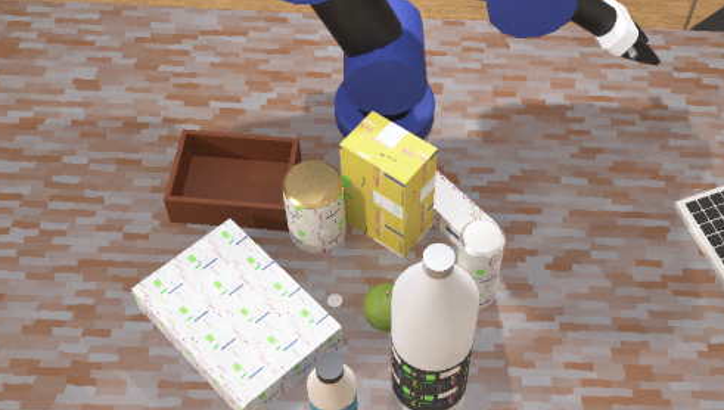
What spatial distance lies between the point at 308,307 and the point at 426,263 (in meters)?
0.309

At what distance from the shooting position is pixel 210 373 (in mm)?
1152

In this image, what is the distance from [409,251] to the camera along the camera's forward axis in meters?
1.291

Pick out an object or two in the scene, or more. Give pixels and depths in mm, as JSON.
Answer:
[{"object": "can", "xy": [481, 257], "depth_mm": 1134}, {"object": "box", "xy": [238, 319], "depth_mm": 1190}, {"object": "bottle", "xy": [332, 398], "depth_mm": 1063}]

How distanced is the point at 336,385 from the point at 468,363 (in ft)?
0.469

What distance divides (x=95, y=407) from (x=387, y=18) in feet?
1.915

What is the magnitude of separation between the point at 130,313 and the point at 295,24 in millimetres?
528

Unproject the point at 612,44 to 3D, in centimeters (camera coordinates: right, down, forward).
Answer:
(32.1, -20.5, 125.0)

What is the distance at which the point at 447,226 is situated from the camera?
1285mm

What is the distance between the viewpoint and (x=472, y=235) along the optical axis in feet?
3.764

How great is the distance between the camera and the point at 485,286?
3.913 ft

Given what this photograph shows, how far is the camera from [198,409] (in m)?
1.179

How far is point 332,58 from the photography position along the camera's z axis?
148.9 cm

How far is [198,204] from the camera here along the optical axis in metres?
1.286

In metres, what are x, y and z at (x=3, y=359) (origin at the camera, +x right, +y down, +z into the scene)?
(-0.427, 0.184, 1.223)
